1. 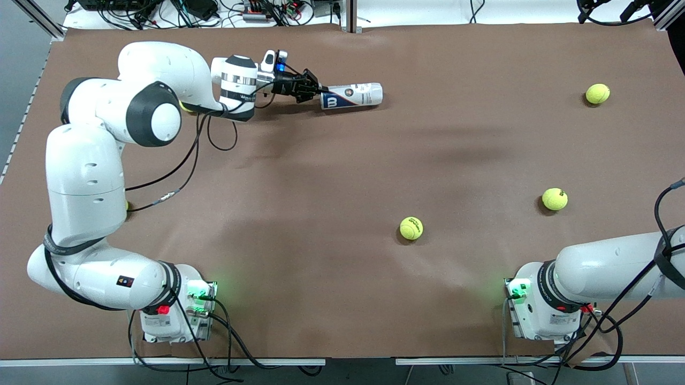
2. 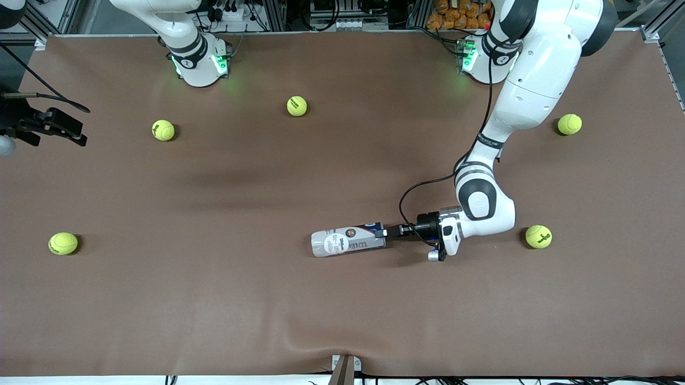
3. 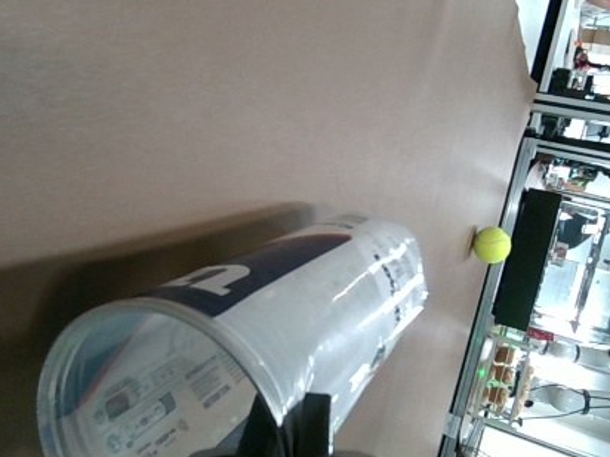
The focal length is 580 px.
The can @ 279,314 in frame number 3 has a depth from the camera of 0.163 metres.
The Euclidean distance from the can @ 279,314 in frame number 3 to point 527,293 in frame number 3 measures 1.917 metres.
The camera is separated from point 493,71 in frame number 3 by 0.792 metres.
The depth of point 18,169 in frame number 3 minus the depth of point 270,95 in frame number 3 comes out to -0.107 metres.
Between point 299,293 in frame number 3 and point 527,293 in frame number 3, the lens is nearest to point 299,293 in frame number 3.
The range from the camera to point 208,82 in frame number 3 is 0.217 metres.
